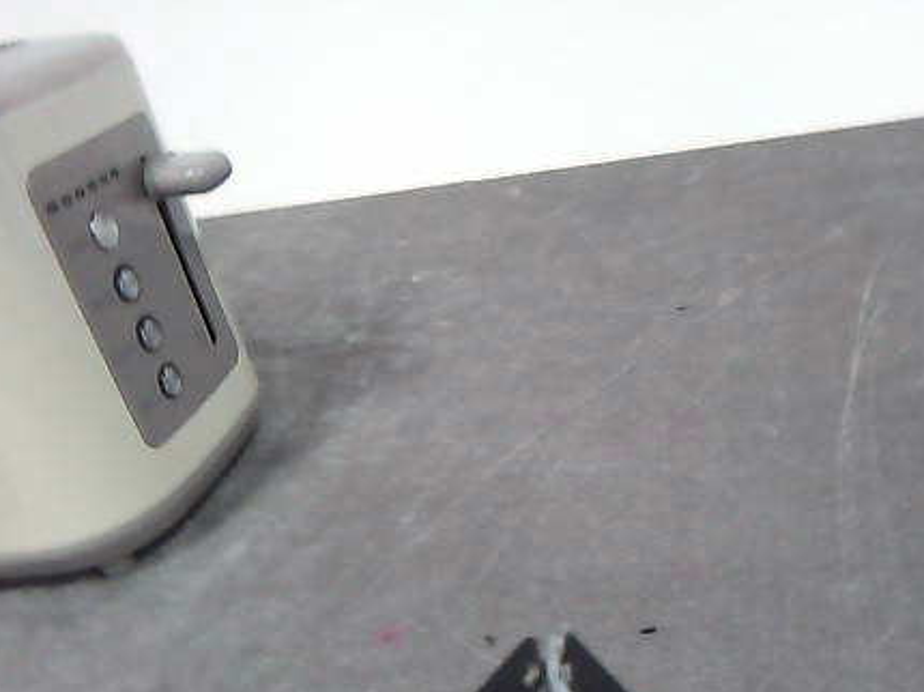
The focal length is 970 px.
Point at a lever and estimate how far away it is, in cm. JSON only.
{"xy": [172, 175], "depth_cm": 37.1}
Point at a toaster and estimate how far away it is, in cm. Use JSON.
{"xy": [52, 379], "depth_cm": 34.1}
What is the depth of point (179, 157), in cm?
38.1
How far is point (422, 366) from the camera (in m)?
0.504
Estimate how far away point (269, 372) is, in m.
0.533
